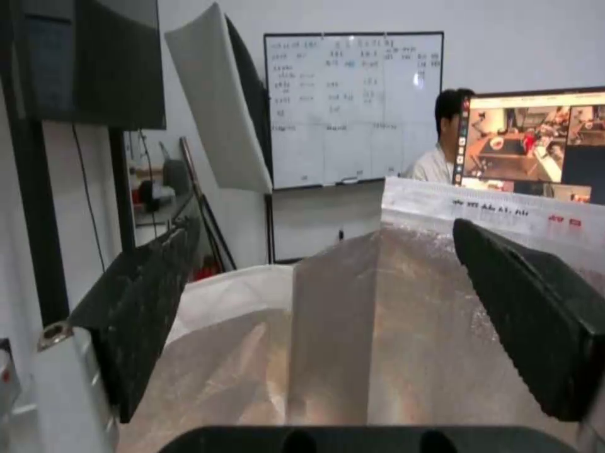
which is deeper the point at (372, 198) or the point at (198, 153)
the point at (372, 198)
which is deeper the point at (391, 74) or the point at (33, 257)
the point at (391, 74)
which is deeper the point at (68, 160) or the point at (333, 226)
the point at (333, 226)
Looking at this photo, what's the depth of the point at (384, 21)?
roughly 8.9 feet
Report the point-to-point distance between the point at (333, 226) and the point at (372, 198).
roughly 1.5 feet
